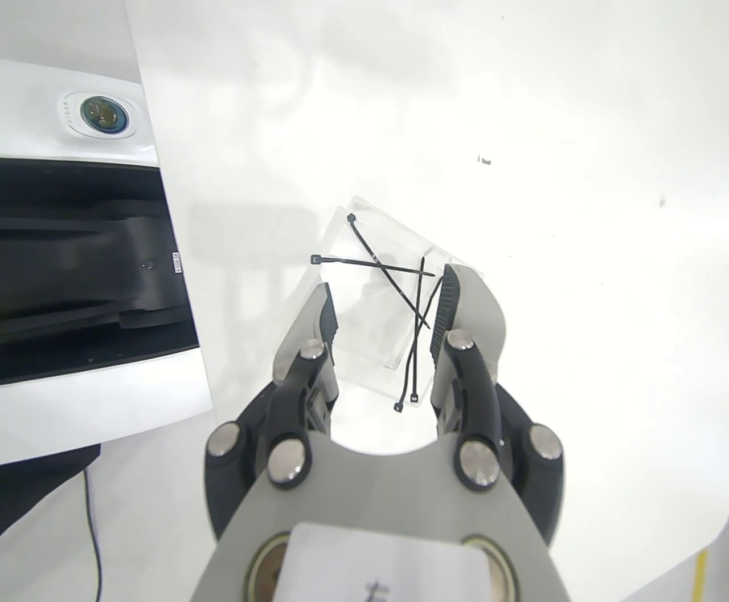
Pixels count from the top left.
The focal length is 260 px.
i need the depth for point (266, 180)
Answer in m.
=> 0.155
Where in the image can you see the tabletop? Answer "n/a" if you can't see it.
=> (512, 113)
